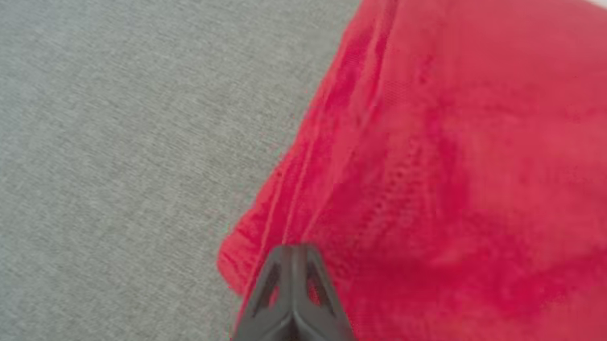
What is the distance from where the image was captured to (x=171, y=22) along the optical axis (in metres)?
0.18

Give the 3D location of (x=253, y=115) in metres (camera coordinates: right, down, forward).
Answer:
(-0.018, -0.020, 0.153)

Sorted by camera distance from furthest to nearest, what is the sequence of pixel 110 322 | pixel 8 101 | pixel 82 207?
pixel 8 101
pixel 82 207
pixel 110 322

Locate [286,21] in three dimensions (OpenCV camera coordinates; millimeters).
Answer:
(-7, -61, 176)

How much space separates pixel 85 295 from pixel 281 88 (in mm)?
103

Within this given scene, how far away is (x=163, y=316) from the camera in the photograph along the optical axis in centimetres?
12.1

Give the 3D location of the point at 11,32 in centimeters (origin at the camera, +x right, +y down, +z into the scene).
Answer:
(-13.7, -6.5, 19.6)

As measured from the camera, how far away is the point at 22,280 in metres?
0.13

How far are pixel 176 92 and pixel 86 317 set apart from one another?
0.297 feet

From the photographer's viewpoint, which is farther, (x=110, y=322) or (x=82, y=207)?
(x=82, y=207)

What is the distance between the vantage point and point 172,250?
13.1 centimetres

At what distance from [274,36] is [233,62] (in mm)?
20

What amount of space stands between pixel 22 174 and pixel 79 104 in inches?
1.41

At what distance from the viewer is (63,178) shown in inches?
5.94

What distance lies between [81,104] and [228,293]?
0.10 meters

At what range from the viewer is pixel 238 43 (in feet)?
0.57

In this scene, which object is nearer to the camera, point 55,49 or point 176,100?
point 176,100

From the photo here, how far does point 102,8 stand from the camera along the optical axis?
194 mm

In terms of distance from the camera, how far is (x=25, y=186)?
152 millimetres

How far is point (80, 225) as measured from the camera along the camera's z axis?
140 millimetres

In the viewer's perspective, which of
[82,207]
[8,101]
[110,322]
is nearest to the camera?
[110,322]

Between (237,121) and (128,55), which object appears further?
(128,55)

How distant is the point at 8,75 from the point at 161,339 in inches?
5.65
